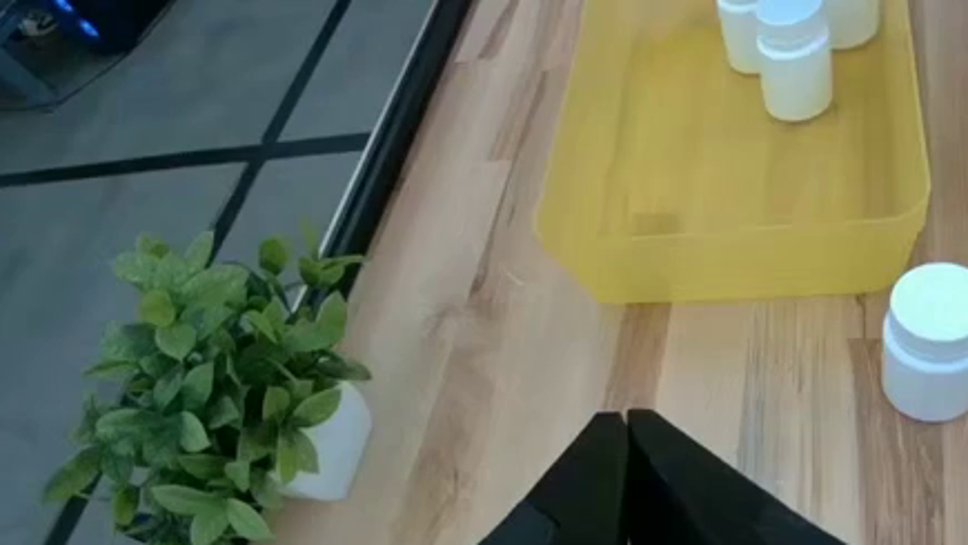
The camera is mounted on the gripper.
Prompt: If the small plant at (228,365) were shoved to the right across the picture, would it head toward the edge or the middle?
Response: The middle.

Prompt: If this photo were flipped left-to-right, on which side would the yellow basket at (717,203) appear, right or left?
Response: Left.

